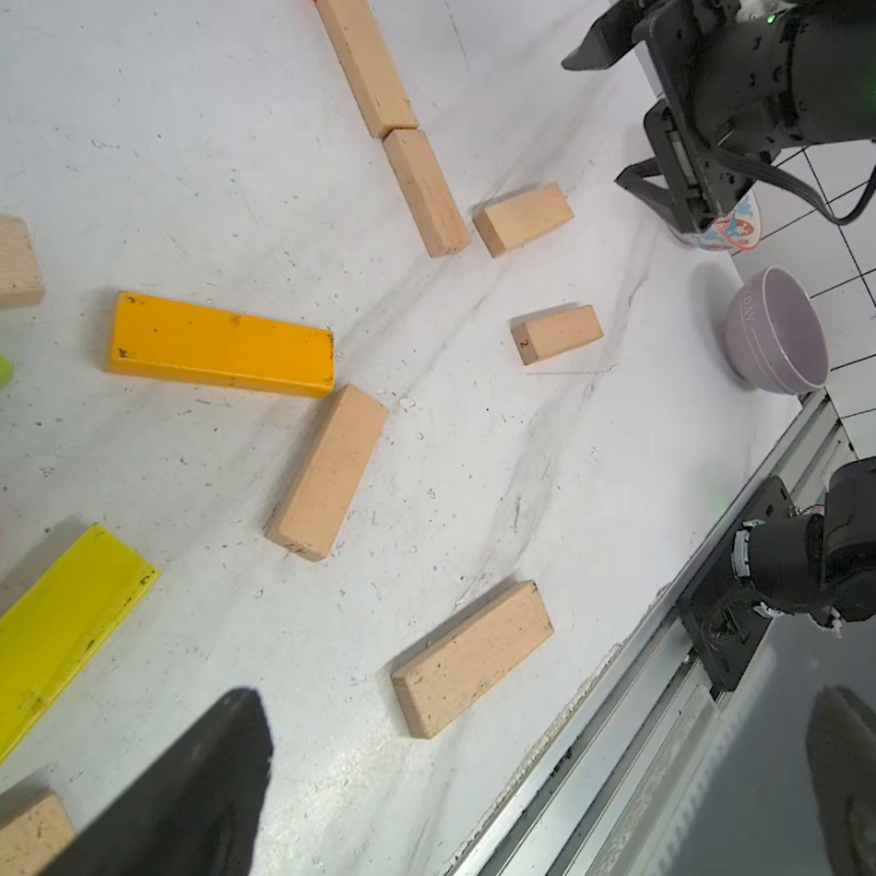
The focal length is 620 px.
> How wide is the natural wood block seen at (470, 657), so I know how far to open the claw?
3.4 cm
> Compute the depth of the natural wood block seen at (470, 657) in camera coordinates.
30.1 cm
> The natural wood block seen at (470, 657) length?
9.0 cm
